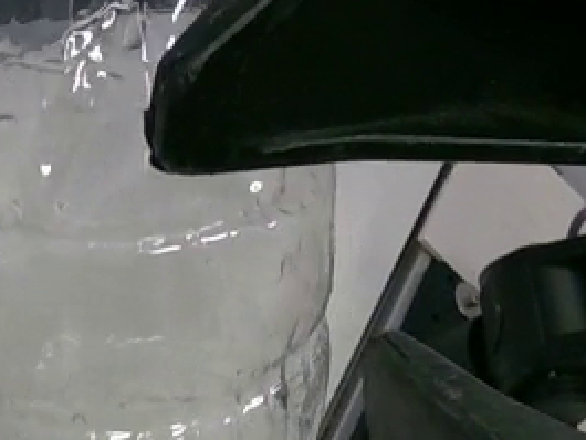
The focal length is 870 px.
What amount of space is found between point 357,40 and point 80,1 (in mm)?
34

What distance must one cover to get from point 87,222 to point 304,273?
0.107 ft

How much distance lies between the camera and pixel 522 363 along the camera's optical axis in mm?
447

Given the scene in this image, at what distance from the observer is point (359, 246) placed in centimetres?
58.4

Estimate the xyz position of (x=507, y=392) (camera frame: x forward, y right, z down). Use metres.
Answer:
(0.456, 0.108, 0.089)

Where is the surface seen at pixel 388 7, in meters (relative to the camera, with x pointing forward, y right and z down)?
(0.108, 0.011, -0.026)

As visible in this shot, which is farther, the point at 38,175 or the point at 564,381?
the point at 564,381

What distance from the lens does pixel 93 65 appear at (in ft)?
0.347

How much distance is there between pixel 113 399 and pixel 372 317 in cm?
44.9

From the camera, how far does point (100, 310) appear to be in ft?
0.368

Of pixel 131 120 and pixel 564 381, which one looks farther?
pixel 564 381

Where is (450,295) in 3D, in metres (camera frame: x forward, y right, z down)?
(0.599, 0.104, 0.051)

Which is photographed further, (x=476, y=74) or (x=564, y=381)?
(x=564, y=381)

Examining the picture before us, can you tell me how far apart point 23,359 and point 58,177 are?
0.026 metres

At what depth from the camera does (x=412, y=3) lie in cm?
11.0

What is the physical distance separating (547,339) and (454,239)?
0.203m

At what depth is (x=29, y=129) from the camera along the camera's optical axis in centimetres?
10.6

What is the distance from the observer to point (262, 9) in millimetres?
97

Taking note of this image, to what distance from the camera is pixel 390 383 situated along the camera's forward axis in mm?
134

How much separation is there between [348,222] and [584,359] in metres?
0.195

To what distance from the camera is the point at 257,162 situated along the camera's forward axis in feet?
0.344
